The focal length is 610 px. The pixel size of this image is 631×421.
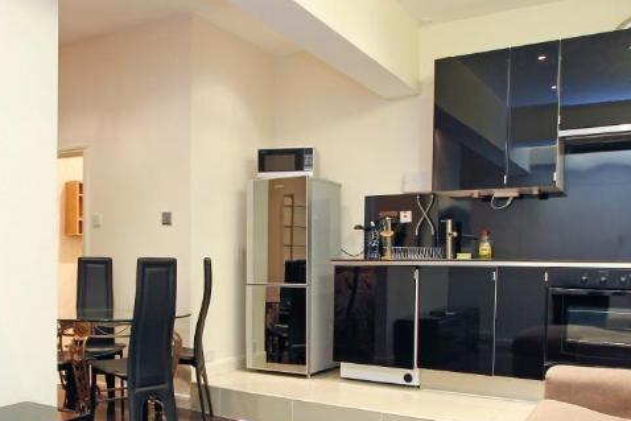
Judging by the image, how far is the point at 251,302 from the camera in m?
5.27

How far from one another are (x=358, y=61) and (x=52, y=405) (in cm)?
313

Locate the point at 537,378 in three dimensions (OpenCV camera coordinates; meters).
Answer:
(1.50, 1.16, 4.20)

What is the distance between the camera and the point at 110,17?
5.16 meters

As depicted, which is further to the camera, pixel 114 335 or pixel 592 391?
pixel 114 335

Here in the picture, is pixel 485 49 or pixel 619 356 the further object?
pixel 485 49

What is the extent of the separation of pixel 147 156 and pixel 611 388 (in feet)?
12.8

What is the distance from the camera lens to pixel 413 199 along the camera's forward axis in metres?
5.37

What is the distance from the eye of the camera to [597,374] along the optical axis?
272cm

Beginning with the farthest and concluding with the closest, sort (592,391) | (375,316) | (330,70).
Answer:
(330,70)
(375,316)
(592,391)

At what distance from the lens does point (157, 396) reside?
346cm

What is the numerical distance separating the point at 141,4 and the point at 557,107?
10.6 feet

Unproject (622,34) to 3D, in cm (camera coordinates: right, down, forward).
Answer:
(202, -114, 439)

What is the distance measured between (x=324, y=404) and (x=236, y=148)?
8.53 ft

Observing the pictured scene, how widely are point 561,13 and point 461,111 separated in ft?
3.63

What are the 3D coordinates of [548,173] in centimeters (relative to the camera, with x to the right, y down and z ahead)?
(166, -25, 460)

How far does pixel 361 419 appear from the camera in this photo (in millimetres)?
3782

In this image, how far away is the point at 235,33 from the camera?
5.60 m

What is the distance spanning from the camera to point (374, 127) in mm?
5705

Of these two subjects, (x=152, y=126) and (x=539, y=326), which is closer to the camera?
(x=539, y=326)

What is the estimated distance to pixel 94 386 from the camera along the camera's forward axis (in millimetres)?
4101

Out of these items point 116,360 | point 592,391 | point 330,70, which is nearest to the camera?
point 592,391

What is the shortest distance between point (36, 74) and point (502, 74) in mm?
3289
